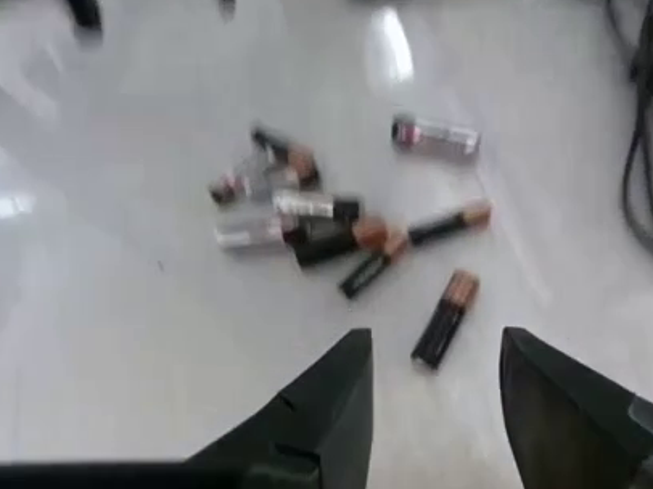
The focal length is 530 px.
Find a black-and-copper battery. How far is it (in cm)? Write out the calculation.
Location: (464, 285)
Edge pixels: (423, 364), (470, 274)
Span in the image = √((470 − 423)² + (364 − 274)²) = 102 px
Actual span ≈ 4.8 cm
Depth = focal length × actual span ÷ span in the image = 530 × 4.8 ÷ 102 = 24.9 cm
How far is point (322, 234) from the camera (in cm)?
27.3
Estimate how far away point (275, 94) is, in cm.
33.2
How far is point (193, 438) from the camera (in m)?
0.245
